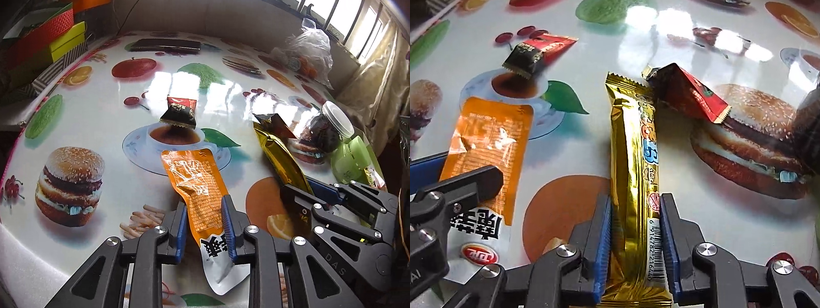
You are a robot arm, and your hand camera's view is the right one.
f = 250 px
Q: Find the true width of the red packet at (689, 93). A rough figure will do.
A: 0.02 metres
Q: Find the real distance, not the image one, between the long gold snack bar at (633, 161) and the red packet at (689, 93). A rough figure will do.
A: 0.06 metres
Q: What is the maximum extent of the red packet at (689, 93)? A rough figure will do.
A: 0.05 metres
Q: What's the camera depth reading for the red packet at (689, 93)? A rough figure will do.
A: 0.15 metres
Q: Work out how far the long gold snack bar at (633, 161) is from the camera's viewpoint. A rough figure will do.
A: 0.11 metres
